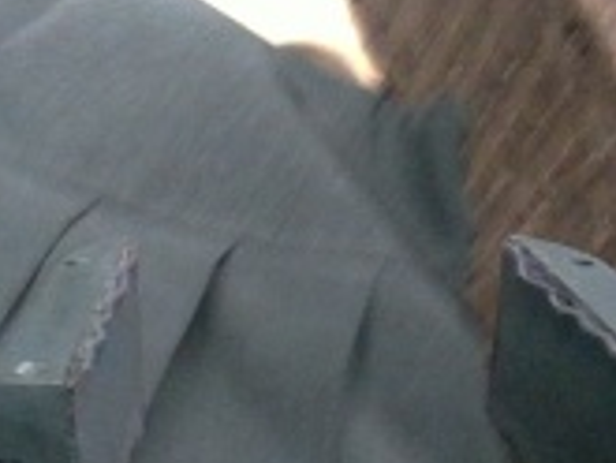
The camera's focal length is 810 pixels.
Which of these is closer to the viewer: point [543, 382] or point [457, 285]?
Point [543, 382]

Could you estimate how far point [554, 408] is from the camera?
About 8.7 centimetres

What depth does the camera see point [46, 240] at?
About 28.5 centimetres

